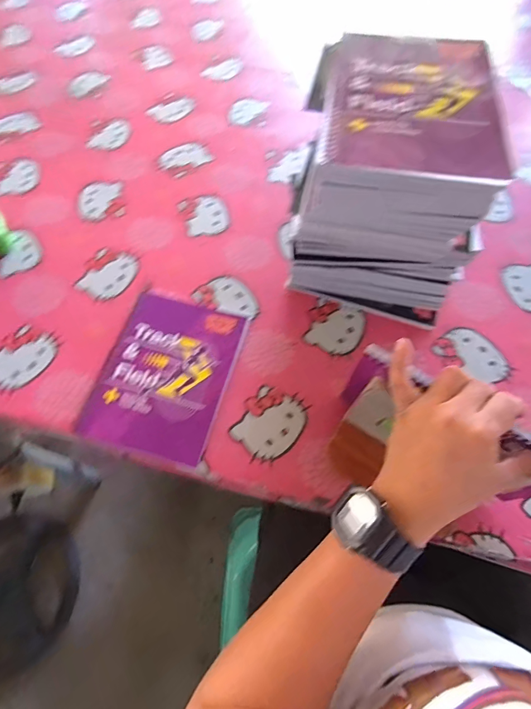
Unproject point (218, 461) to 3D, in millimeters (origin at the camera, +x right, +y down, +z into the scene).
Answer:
(-52, 118, 406)

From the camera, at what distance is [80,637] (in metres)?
1.01

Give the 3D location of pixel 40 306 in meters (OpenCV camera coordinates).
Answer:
(-0.298, -0.064, 0.485)

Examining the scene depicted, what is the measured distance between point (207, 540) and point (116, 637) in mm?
338

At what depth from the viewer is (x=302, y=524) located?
450 mm

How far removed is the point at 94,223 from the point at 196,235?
0.15 meters

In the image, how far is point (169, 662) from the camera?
3.324ft

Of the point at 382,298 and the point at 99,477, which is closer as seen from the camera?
the point at 382,298

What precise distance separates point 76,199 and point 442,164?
0.53 meters

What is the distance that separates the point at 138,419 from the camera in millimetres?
416

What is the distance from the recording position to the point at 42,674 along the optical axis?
988 mm

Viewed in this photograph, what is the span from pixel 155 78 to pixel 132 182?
0.933ft

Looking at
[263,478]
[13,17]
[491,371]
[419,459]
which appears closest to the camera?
[419,459]

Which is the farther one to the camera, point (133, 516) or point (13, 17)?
point (133, 516)

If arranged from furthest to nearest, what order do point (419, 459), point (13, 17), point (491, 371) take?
point (13, 17)
point (491, 371)
point (419, 459)

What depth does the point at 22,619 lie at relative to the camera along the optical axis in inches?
40.25

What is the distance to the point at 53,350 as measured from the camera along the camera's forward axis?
0.46 metres

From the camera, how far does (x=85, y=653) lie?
39.34 inches

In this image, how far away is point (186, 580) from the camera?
109.7 cm

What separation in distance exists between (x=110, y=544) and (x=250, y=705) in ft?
3.45

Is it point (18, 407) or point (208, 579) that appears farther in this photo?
point (208, 579)

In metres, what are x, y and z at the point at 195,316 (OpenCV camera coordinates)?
(-0.091, -0.050, 0.476)

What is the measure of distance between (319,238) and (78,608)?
1.22 meters
